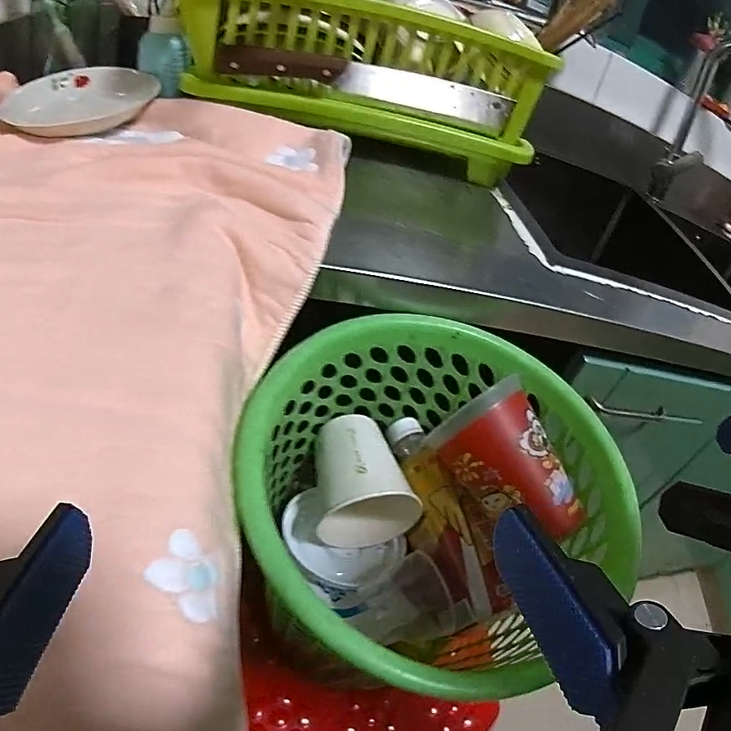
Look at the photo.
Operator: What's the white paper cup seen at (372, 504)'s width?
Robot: roughly 6.1 centimetres
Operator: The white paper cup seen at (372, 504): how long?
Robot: roughly 9.8 centimetres
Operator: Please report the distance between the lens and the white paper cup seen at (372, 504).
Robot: roughly 34.0 centimetres
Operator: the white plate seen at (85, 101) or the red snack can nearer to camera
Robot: the red snack can
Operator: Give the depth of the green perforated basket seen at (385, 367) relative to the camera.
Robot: roughly 38.4 centimetres
